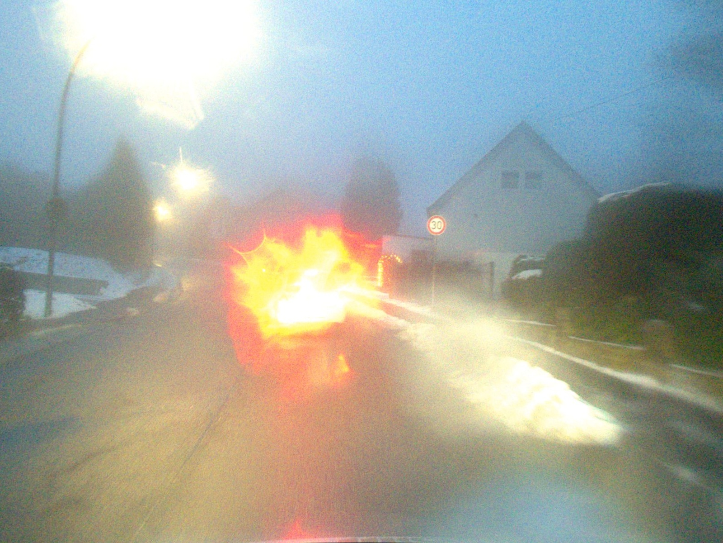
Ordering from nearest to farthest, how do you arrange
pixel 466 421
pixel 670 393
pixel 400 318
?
pixel 466 421 < pixel 670 393 < pixel 400 318

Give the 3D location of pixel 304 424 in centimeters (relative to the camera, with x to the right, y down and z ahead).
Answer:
(-56, 143, 718)

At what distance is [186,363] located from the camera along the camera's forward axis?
11.4 m

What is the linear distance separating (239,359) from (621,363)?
595 centimetres

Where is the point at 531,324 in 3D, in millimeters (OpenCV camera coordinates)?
(3329, 987, 14306)

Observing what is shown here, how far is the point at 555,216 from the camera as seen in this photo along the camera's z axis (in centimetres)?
3880

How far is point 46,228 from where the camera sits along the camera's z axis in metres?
35.5

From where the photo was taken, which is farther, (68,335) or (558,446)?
(68,335)

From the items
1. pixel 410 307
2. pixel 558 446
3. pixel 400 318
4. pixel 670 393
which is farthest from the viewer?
pixel 410 307

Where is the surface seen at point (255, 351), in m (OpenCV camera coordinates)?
(-1.97, 1.41, 13.51)

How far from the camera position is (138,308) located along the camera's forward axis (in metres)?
22.0

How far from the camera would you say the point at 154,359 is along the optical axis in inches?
469

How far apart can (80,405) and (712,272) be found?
705 centimetres

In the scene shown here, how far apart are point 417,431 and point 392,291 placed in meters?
24.6

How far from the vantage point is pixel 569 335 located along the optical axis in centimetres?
1241

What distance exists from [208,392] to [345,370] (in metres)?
2.55

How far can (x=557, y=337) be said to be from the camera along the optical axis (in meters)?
13.0

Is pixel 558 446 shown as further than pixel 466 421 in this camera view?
No

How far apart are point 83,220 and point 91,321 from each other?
19.4m

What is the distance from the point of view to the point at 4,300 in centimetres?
1656

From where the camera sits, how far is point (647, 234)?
32.3ft

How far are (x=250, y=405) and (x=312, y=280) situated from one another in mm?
8044

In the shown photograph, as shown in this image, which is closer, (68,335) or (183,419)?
(183,419)
